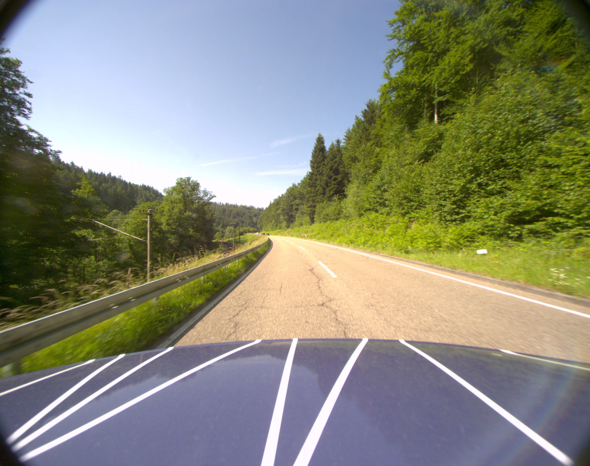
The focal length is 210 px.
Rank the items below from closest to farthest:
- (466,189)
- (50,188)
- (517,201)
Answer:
1. (517,201)
2. (466,189)
3. (50,188)

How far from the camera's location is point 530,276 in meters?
5.55

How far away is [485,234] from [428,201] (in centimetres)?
401

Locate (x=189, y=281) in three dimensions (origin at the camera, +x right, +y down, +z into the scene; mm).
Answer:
(-2644, 1144, 5112)

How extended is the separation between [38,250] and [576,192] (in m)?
37.8

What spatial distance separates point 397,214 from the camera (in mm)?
18038

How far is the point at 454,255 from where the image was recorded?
32.5 ft

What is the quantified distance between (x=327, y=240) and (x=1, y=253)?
30469 mm

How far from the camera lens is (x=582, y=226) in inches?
260

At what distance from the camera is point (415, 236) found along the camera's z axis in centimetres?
1349

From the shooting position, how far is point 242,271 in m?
9.47

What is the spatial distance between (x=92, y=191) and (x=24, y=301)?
21.6 metres

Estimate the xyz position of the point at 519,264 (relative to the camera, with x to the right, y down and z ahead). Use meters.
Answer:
(7.71, 1.00, 7.14)

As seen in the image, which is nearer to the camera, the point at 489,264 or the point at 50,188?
the point at 489,264

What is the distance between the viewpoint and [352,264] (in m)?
10.5

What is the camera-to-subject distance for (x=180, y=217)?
217 ft

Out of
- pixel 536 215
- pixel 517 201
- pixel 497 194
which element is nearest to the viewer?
pixel 536 215

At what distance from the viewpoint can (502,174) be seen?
33.4ft

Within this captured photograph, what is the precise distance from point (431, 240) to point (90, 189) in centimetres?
4531

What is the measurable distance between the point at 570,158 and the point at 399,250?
23.6 ft

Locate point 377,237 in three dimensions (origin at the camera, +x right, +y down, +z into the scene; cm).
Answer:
(701, 17, 1797)

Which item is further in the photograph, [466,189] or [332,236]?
[332,236]

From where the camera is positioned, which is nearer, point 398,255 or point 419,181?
point 398,255
